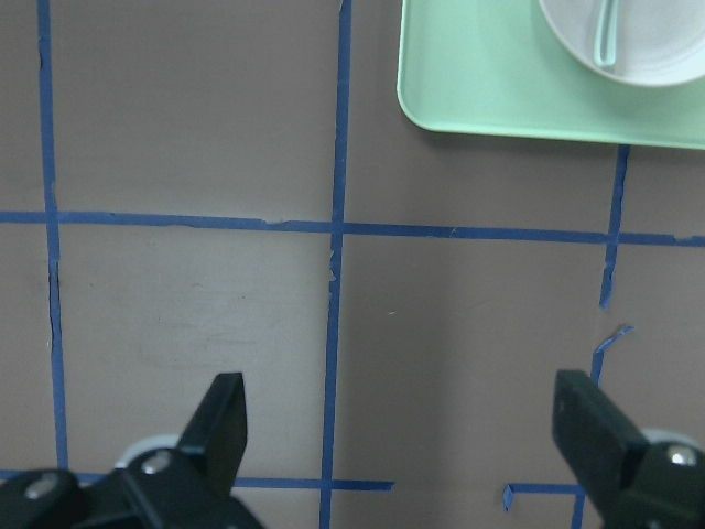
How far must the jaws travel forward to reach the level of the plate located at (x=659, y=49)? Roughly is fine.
About 31 centimetres.

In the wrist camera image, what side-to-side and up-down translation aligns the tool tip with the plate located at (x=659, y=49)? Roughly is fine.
Right: 23 centimetres and up: 16 centimetres.

